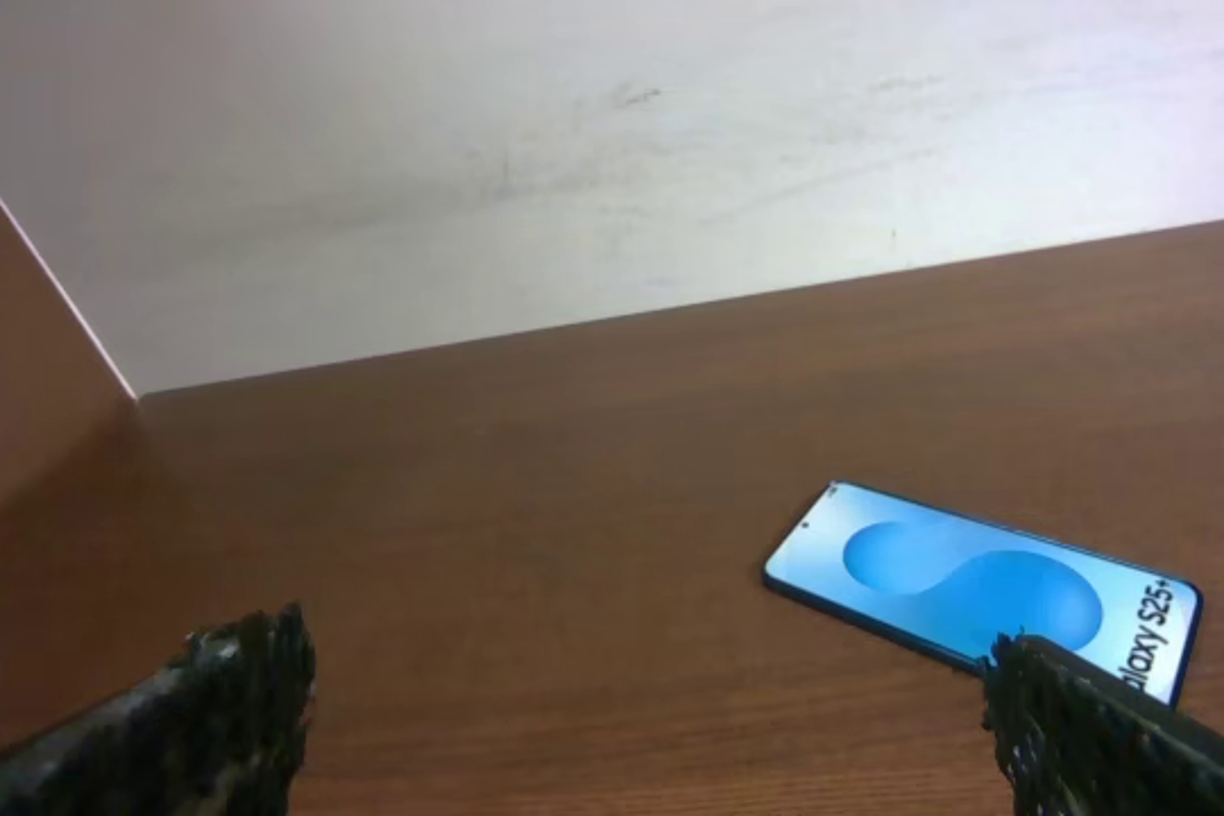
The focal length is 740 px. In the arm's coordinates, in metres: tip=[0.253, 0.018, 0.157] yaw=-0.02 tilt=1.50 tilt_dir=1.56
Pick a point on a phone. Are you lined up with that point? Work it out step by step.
Phone: pixel (987, 592)
Where the gripper would land if it went straight down: below the image
Error right in the image ≈ 0.102 m
Error up in the image ≈ 0.156 m
Image right, in the arm's axes = (cos(yaw), sin(yaw)) = (cos(-0.02), sin(-0.02)) = (1.000, -0.020)
Image up, in the arm's axes = (-sin(yaw), cos(yaw)) = (0.020, 1.000)
Move = error right × image right + error up × image up = 0.102 × (1.000, -0.020) + 0.156 × (0.020, 1.000) = (0.105, 0.154) m
New position = tip + move = (0.253, 0.018) + (0.105, 0.154) = (0.358, 0.172) m
Distance to move = √(0.105² + 0.154²) = 0.186 m
Lined up (within 0.02 m)? 0.186 ≥ 0.02, so no
